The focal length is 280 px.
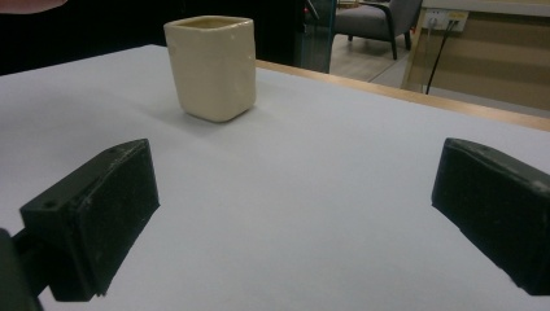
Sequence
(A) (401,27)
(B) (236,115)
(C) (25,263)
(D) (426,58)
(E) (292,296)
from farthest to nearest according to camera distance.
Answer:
(A) (401,27)
(D) (426,58)
(B) (236,115)
(E) (292,296)
(C) (25,263)

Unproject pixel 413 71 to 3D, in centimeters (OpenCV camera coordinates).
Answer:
(72.8, -43.9, 147.3)

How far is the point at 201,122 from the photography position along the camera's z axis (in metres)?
0.349

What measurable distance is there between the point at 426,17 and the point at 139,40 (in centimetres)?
126.7

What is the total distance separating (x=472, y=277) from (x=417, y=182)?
94 mm

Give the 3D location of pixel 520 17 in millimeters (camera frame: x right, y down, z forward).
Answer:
(999, -560, 1139)

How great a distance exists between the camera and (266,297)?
0.540 ft

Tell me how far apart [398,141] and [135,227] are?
29.3 cm

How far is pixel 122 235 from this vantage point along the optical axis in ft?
0.232

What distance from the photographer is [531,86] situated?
1.217 metres

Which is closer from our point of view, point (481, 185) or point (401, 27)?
point (481, 185)

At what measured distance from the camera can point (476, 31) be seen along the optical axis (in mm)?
1240

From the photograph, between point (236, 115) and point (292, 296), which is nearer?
point (292, 296)

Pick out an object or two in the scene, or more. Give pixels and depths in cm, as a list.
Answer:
- cup [212, 69]: 30.2 cm

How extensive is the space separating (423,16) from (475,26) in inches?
8.77

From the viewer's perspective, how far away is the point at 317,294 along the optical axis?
0.542 ft

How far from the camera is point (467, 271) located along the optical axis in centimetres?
17.7

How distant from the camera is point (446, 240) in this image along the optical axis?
19.8 cm
